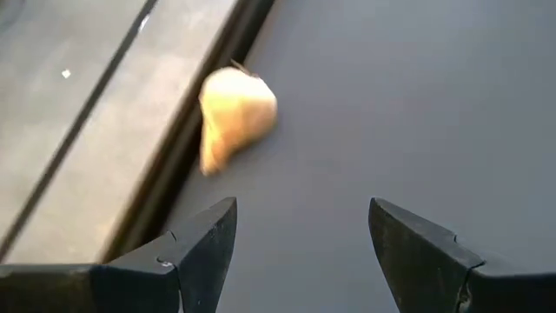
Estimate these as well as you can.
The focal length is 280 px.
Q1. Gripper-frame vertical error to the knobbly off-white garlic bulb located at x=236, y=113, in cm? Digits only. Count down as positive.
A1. -2.5

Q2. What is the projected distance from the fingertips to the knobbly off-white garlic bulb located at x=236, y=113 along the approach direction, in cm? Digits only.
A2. 6.1

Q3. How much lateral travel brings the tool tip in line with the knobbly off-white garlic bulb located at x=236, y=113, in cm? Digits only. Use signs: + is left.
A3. 3.5

